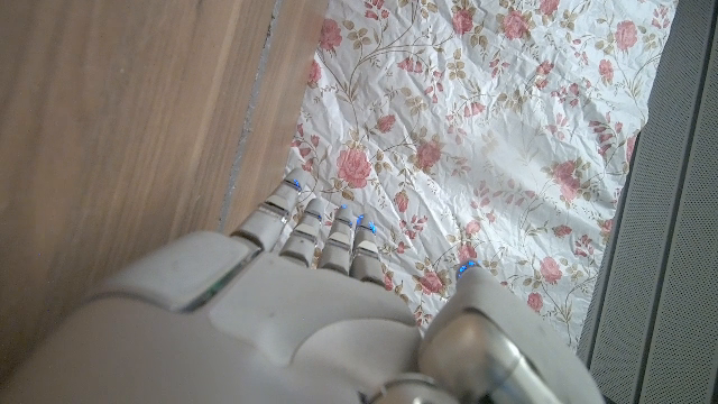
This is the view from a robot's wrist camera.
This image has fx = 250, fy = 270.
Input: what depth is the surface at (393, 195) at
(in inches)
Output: I'd say 22.3 inches.
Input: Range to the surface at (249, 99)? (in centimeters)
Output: Around 26.6 centimeters.
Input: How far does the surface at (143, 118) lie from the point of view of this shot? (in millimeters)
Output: Somewhere near 136 millimeters.
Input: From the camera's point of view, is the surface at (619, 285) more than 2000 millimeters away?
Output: No.
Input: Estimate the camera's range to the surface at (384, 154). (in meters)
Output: Somewhere near 0.567 meters.
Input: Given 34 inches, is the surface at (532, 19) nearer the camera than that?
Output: Yes.
